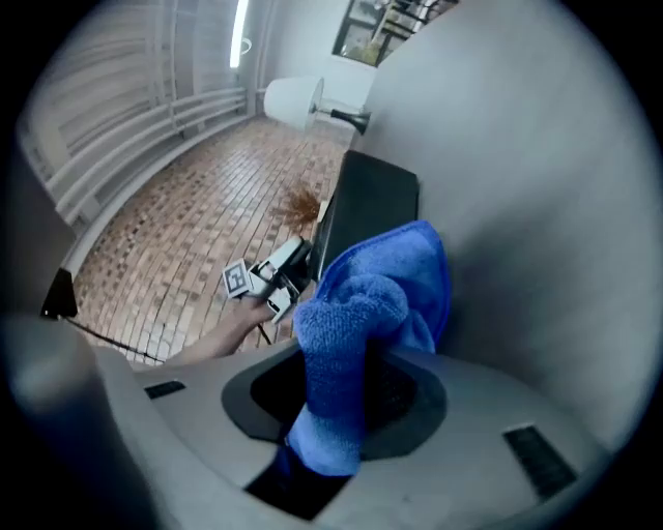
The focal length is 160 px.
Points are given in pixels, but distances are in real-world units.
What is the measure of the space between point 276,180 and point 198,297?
3.168 feet

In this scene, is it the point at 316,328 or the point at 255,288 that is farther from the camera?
the point at 255,288

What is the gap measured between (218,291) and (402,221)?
0.75 metres

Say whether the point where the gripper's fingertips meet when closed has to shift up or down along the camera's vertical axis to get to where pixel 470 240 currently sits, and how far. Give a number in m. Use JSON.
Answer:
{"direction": "up", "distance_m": 0.068}

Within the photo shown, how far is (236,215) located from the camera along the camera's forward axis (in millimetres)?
826

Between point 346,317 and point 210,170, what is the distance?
1.57m

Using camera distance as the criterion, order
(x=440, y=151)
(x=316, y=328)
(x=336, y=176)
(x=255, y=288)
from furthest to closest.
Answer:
(x=336, y=176), (x=255, y=288), (x=440, y=151), (x=316, y=328)

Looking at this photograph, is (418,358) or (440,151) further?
(440,151)

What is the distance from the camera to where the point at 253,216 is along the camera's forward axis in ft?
2.80

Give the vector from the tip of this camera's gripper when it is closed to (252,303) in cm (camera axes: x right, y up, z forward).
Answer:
(-14.8, -2.7, 17.2)

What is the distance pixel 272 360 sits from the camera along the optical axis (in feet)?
0.22

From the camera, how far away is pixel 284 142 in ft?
5.02

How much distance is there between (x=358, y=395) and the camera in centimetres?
8.2

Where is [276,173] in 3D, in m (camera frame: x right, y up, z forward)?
(-0.460, 0.735, 1.141)

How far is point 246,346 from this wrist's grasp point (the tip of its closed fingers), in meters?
0.60

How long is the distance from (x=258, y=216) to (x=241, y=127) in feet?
6.49

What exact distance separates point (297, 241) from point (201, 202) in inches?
39.58

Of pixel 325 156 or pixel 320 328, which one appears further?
pixel 325 156

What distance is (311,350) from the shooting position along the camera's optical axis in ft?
0.27

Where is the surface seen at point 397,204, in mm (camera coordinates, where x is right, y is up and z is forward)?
(66, 59, 146)

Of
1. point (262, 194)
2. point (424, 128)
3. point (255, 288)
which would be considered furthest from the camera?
point (262, 194)

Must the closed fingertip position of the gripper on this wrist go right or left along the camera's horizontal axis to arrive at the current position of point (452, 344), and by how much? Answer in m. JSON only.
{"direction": "right", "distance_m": 0.088}

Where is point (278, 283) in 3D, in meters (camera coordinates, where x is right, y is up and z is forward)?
(-0.104, -0.039, 0.289)

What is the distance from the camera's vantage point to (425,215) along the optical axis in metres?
0.14

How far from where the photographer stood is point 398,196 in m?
0.15

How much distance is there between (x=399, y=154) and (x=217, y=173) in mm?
1400

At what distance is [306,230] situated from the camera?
2.943 feet
